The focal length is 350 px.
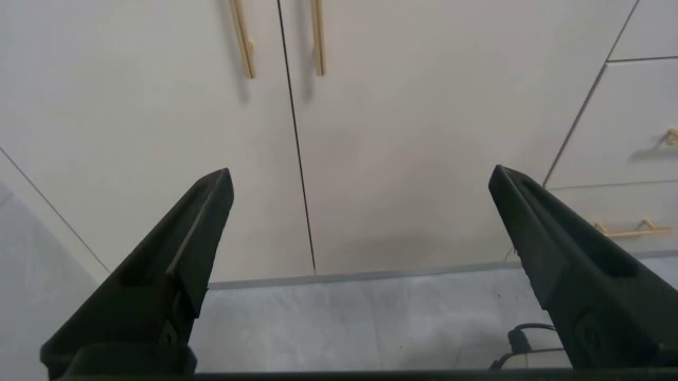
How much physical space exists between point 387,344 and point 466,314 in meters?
0.190

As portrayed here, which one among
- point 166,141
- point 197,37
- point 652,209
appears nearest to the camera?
point 197,37

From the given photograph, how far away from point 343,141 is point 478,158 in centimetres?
21.1

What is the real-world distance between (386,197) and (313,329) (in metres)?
0.363

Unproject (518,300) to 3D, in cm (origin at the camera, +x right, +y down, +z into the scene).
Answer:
(41.2, 23.6, 77.5)

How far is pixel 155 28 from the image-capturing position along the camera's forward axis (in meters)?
0.364

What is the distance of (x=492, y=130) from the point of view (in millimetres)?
488

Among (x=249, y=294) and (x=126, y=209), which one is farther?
(x=249, y=294)

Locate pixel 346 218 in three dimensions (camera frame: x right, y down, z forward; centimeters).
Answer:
(1.6, 3.9, 59.8)

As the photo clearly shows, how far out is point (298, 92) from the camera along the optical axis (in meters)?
0.425

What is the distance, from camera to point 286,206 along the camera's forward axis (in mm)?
566

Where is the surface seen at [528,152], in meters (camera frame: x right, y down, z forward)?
(0.292, -0.067, 0.522)

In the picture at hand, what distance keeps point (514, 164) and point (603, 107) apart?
0.136 metres

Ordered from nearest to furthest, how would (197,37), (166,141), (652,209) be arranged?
(197,37) → (166,141) → (652,209)

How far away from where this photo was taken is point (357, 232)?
62.6 cm

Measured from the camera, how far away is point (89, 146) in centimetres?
46.4

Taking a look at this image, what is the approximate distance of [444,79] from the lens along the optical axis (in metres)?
0.427

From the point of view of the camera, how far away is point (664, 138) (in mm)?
522

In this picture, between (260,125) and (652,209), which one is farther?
(652,209)

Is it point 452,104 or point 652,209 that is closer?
point 452,104

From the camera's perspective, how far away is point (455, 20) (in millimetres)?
378

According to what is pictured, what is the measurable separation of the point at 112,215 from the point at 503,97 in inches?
24.38
